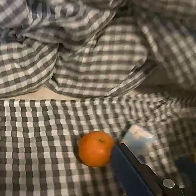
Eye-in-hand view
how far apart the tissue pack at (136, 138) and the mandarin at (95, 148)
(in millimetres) Looks like 88 mm.
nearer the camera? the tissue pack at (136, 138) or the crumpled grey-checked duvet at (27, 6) I'd say the crumpled grey-checked duvet.
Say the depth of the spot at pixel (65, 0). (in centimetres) 24.8 cm or so.
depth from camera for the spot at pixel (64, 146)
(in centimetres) I'd estimate 28.0 cm.
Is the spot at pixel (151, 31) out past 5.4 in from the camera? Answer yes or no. Yes.
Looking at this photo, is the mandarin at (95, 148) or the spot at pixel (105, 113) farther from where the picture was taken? Farther: the spot at pixel (105, 113)
